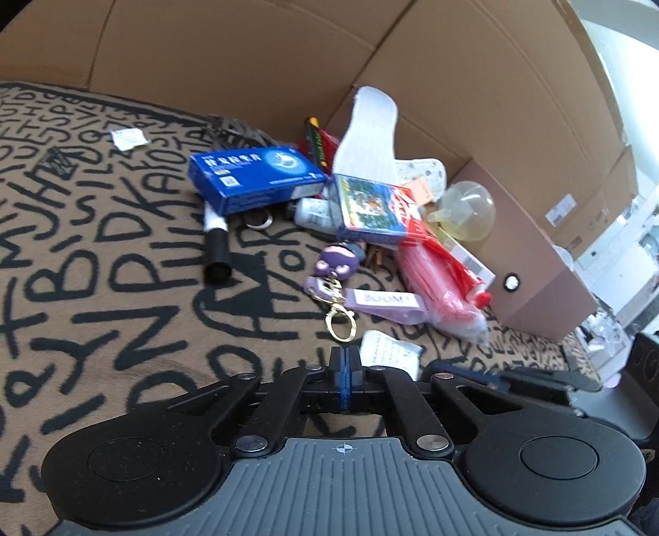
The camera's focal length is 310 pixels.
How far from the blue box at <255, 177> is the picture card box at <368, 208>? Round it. The distance is about 10 centimeters.
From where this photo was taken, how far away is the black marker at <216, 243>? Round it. Maybe 18 centimeters.
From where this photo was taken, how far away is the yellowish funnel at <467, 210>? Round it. Roughly 39 centimeters from the viewpoint.
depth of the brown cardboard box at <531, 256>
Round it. 34 centimeters, roughly.
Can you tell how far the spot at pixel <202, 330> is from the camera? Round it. It's roughly 15 centimeters from the lens.
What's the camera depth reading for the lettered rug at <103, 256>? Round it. About 14 centimeters.
